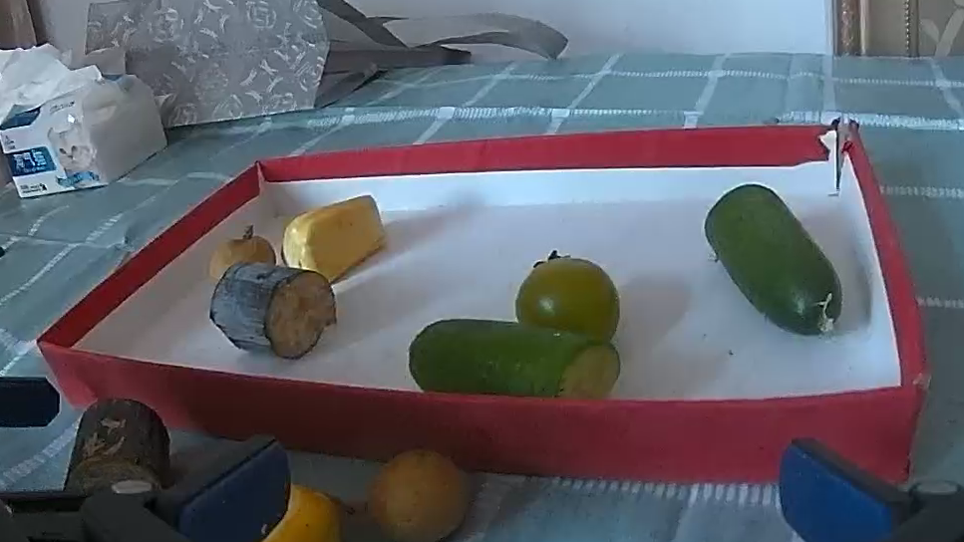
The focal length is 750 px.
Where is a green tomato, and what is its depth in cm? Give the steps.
Pixel: (566, 298)
Edge pixels: (522, 283), (619, 309)
Apparent size = sqrt((619 - 522)**2 + (309 - 283)**2) = 100 px
True size ~ 3.4 cm
Depth = focal length * true size / apparent size = 750 * 3.4 / 100 = 25.5 cm
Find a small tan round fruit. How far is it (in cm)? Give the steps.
Pixel: (416, 497)
Edge pixels: (372, 480), (466, 516)
Apparent size = sqrt((466 - 372)**2 + (516 - 480)**2) = 101 px
True size ~ 2.7 cm
Depth = focal length * true size / apparent size = 750 * 2.7 / 101 = 20.0 cm
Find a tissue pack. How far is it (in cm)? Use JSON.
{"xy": [73, 134], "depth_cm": 52.0}
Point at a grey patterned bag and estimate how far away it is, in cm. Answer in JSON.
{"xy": [226, 50], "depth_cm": 60.2}
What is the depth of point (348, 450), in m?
0.223
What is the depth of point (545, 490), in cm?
20.5
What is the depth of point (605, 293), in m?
0.249
